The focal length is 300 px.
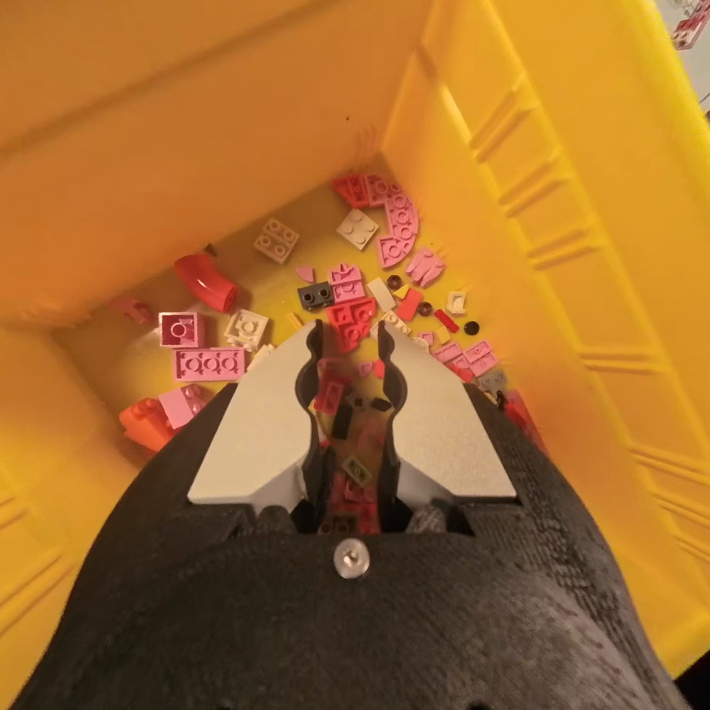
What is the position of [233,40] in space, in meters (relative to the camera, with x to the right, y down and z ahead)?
(-0.031, -0.080, 0.075)

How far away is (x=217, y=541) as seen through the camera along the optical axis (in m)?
0.056

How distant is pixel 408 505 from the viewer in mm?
75

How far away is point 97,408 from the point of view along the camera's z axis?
0.135 m

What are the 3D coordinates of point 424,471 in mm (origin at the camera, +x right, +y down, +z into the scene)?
(16, 27, 68)

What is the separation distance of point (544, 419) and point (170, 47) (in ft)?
0.668

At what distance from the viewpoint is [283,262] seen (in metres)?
0.149

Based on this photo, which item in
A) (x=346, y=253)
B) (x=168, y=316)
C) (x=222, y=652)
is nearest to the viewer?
(x=222, y=652)

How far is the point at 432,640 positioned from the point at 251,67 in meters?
0.134

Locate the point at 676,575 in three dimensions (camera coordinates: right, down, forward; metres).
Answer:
(0.152, 0.104, 0.141)

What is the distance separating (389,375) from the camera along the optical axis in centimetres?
10.7

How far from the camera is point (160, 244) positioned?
0.406ft

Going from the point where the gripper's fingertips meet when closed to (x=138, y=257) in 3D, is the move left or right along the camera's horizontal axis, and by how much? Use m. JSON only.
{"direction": "left", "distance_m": 0.089}

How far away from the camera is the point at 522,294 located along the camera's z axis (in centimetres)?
13.0

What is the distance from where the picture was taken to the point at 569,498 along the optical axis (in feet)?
0.208

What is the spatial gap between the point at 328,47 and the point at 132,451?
0.174 meters

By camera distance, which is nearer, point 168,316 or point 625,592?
point 625,592

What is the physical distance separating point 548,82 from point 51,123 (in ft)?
0.416

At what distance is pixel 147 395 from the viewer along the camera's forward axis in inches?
5.63

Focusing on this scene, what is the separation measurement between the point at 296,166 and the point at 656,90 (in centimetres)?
11.5

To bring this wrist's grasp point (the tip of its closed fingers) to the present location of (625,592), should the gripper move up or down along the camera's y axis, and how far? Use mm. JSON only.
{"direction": "down", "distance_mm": 55}

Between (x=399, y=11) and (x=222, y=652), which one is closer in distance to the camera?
(x=222, y=652)

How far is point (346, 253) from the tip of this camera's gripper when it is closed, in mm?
38

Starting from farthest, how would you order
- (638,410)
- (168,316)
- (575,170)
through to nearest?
(168,316), (638,410), (575,170)

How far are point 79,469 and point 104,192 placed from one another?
0.320 feet

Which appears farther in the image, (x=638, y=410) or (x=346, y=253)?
(x=346, y=253)

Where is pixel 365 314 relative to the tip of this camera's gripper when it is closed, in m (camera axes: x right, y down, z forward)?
(0.005, -0.006, 0.004)
